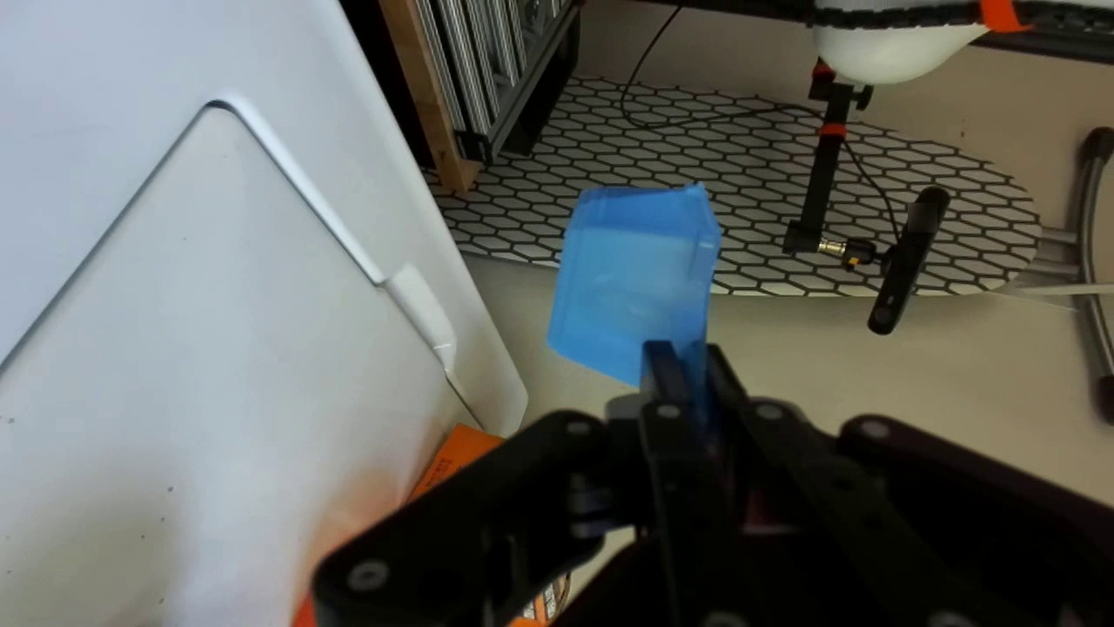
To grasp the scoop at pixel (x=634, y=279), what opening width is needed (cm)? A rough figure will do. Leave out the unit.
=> 4
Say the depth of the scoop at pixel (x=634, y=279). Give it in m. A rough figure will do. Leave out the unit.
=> 0.18
